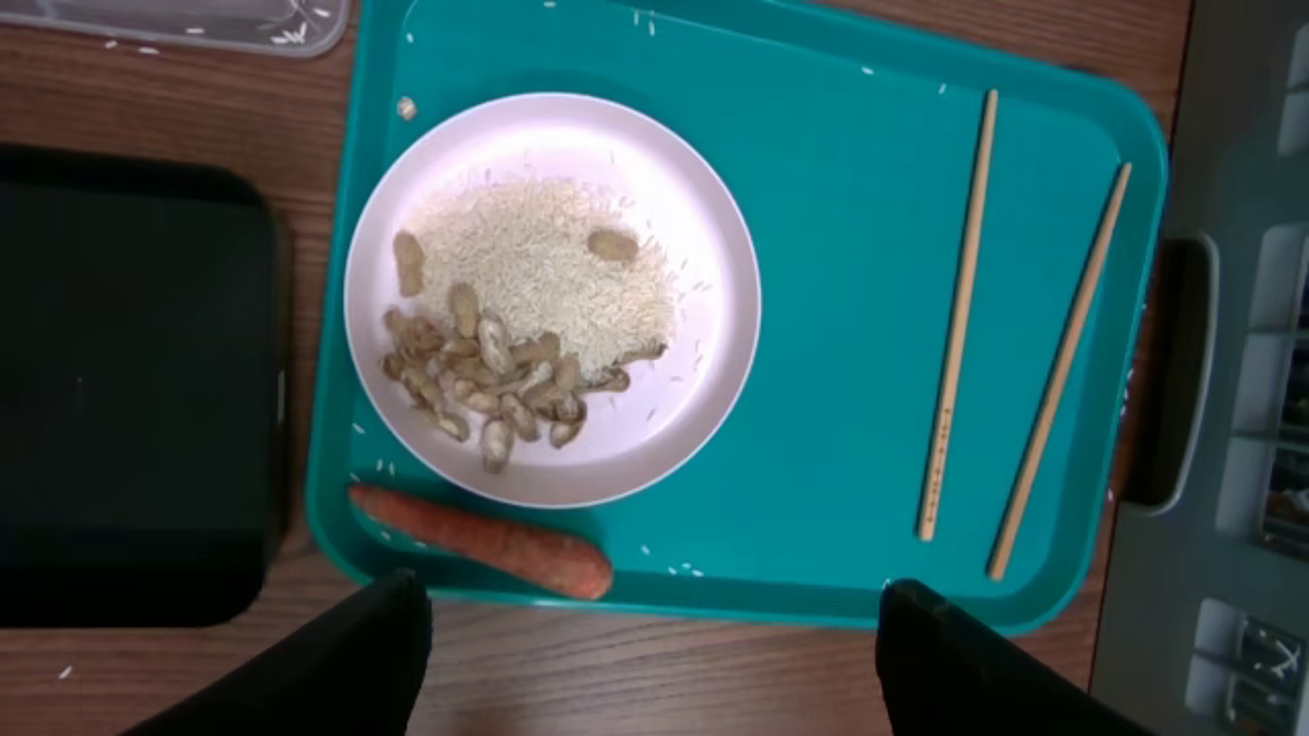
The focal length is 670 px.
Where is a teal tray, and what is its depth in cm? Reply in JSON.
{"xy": [821, 99], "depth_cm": 33.1}
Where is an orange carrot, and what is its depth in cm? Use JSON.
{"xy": [543, 555], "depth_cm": 30.3}
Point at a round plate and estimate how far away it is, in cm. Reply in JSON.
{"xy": [547, 135], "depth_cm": 30.1}
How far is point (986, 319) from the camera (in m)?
0.360
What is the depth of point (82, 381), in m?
0.287
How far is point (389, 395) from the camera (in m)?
0.296
